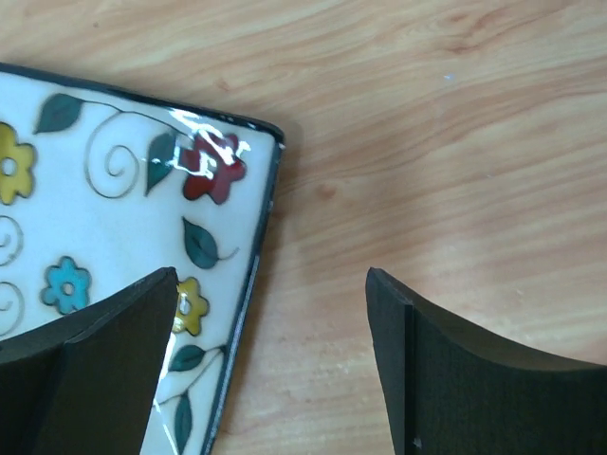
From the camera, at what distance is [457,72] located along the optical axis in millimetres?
202

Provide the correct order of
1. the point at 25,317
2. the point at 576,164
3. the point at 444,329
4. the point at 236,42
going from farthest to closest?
the point at 25,317
the point at 236,42
the point at 576,164
the point at 444,329

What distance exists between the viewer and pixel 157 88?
23.4 centimetres

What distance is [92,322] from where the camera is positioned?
9.0 centimetres

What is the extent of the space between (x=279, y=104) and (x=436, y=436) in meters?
0.180

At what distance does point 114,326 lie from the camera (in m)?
0.094

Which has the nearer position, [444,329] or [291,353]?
[444,329]

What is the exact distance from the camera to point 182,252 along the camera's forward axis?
0.736 ft

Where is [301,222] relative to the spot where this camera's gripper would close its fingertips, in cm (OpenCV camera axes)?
(1.1, -2.1, 7.3)

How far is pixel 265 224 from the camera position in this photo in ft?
0.688

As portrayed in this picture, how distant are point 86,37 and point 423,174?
0.215m

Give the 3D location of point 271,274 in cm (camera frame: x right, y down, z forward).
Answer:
(-1.8, 2.6, 22.7)

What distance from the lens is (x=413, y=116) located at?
0.207 metres

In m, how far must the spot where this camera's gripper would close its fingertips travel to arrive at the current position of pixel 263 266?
0.079

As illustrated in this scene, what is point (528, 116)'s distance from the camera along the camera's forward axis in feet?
0.646

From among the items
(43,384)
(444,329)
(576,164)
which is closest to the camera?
(43,384)

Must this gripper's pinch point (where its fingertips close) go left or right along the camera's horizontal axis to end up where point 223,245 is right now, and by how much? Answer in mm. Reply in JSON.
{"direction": "left", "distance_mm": 31}

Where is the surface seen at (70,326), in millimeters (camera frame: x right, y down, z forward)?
(-52, 22, 88)

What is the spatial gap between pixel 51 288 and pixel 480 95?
266 millimetres

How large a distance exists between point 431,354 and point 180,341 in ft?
0.575

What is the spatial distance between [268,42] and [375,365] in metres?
0.183

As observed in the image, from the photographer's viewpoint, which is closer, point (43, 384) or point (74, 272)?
point (43, 384)

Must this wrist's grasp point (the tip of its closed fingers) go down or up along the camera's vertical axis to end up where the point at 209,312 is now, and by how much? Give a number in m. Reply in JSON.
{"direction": "down", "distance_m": 0.027}

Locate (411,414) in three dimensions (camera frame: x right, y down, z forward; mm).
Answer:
(26, 45, 99)

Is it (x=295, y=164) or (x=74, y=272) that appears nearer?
(x=295, y=164)

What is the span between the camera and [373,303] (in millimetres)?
140
